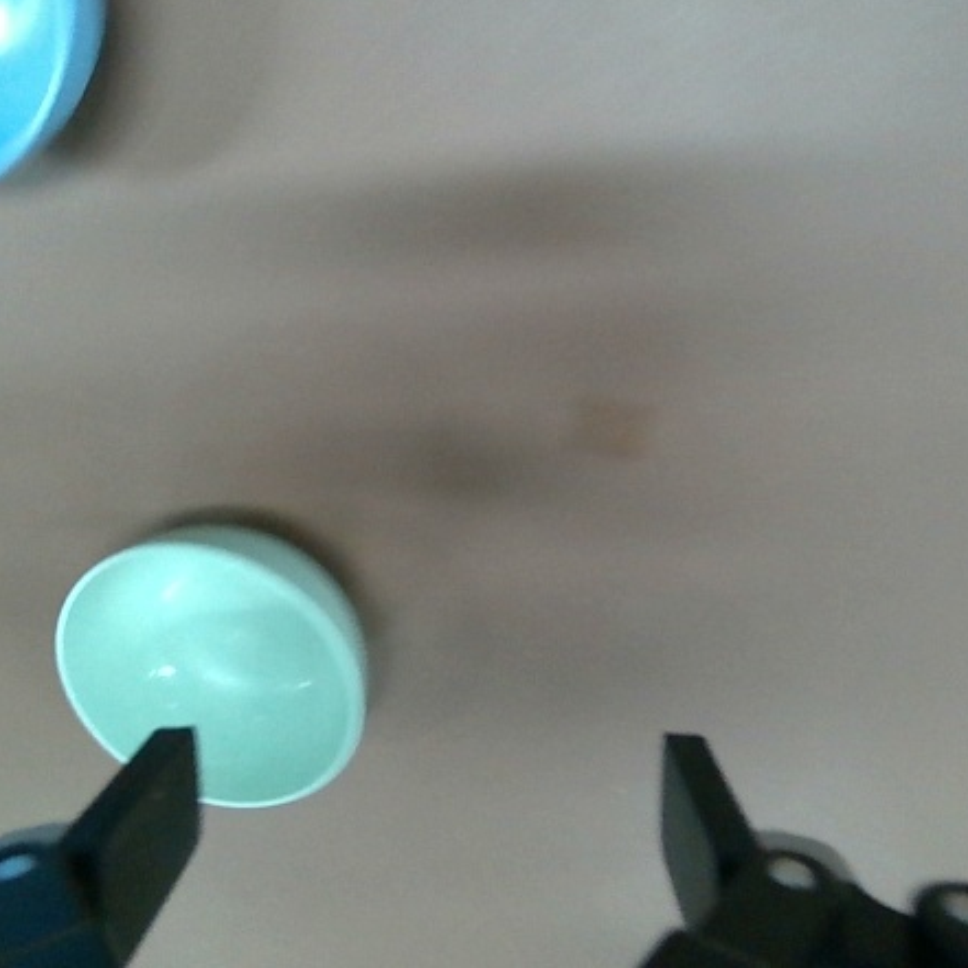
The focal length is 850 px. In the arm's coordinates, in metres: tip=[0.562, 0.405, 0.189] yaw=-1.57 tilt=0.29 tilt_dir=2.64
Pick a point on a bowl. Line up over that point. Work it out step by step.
Bowl: at (211, 628)
Spot straight below the gripper: (530, 417)
Gap right in the picture ≈ -0.142 m
Gap up in the picture ≈ -0.101 m
Picture right, in the arm's axes = (cos(yaw), sin(yaw)) = (cos(-1.57), sin(-1.57)) = (0.001, -1.000)
Picture up, in the arm's axes = (-sin(yaw), cos(yaw)) = (1.000, 0.001)
Move = gap right × picture right + gap up × picture up = -0.142 × (0.001, -1.000) + (-0.101) × (1.000, 0.001) = (-0.101, 0.142) m
New position = tip + move = (0.562, 0.405) + (-0.101, 0.142) = (0.461, 0.547) m
Length of the move = √((-0.101)² + 0.142²) = 0.174 m
Lined up to begin with (within 0.02 m)? 0.174 ≥ 0.02, so no
